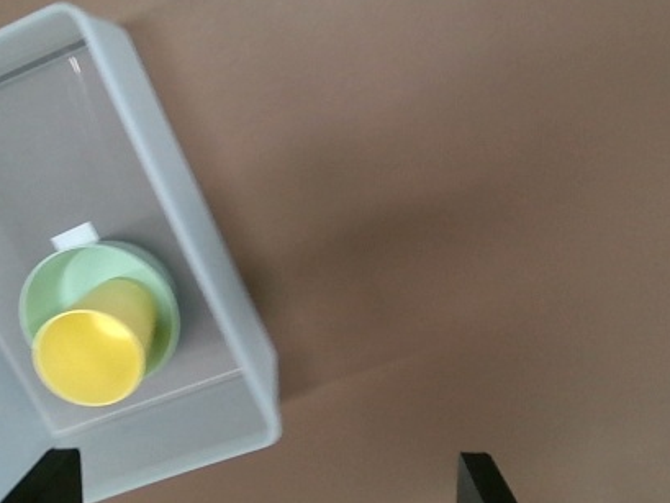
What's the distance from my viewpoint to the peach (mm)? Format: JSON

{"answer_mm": null}

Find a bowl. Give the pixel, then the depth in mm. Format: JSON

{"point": [153, 290], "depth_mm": 522}

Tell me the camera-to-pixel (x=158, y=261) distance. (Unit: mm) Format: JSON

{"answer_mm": 525}

